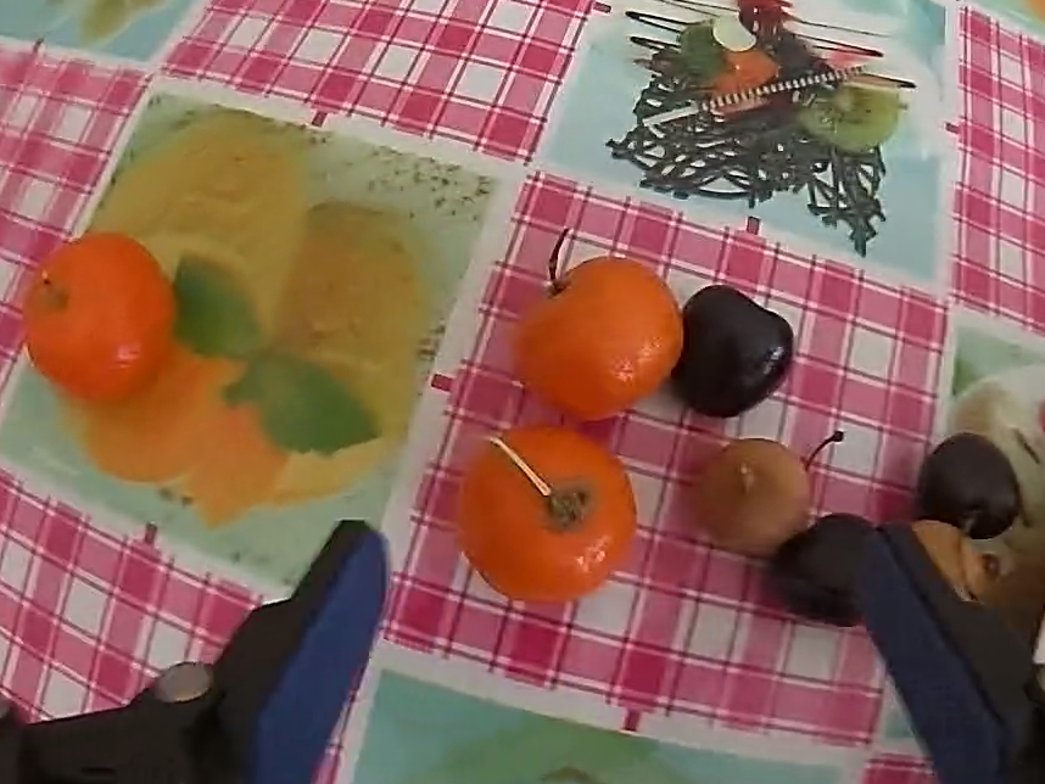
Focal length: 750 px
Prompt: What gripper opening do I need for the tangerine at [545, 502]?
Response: About 3.5 centimetres, judging by the image.

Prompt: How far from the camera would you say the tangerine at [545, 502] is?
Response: Depth: 13.8 centimetres.

